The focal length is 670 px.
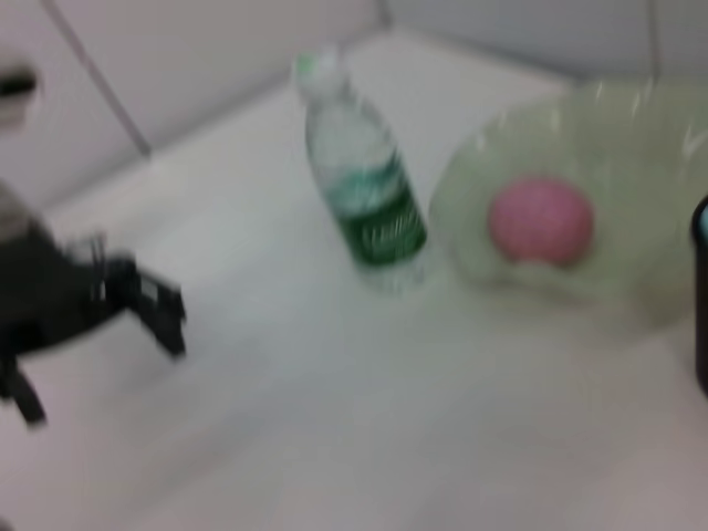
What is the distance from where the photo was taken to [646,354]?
1.231ft

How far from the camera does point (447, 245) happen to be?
0.502 m

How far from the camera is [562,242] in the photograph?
41.4 cm

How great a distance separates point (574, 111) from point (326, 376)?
0.872ft

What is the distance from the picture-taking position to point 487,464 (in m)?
0.356

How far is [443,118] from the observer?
2.125 feet

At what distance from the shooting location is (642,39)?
1.761 feet

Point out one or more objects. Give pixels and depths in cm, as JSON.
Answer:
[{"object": "bottle", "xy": [365, 188], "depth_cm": 42.0}]

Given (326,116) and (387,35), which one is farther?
(387,35)

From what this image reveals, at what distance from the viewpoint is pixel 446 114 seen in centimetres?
65.2

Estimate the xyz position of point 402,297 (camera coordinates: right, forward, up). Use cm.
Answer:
(2.9, 47.5, -2.1)

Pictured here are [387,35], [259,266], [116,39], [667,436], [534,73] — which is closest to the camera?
[667,436]

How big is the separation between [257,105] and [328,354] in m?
0.455

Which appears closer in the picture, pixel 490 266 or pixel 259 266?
pixel 490 266

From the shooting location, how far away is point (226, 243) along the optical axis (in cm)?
60.4

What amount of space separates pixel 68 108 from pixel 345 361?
507mm

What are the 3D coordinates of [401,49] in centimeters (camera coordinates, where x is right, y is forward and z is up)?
(4.8, 80.9, 26.3)

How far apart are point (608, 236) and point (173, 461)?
1.052 ft
